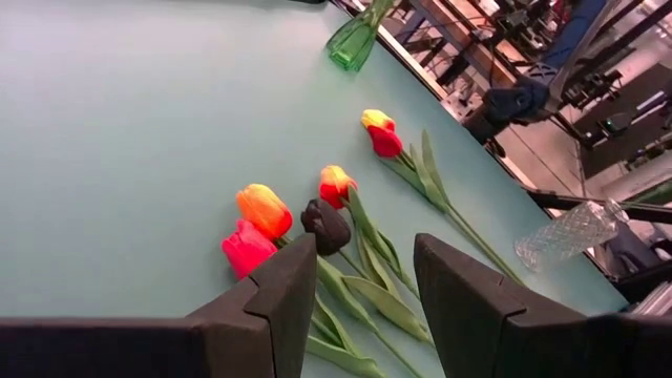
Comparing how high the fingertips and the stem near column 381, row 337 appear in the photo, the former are higher.
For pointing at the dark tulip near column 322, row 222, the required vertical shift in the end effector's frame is down.
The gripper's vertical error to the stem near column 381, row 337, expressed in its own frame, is 15 centimeters down.
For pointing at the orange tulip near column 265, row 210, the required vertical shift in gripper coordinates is down.
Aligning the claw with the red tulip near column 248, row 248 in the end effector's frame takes 7 centimeters to the left and 6 centimeters down.
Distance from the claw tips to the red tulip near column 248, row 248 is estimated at 13 centimeters.
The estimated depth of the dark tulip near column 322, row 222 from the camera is 27 centimeters.
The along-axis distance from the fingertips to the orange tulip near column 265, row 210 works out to 13 centimeters.
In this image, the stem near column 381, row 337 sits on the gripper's right.
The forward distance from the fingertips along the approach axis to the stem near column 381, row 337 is 12 centimeters.
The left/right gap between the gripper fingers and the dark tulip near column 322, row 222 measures 2 centimeters to the left.
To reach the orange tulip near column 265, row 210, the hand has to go left.
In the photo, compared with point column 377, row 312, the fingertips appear higher.
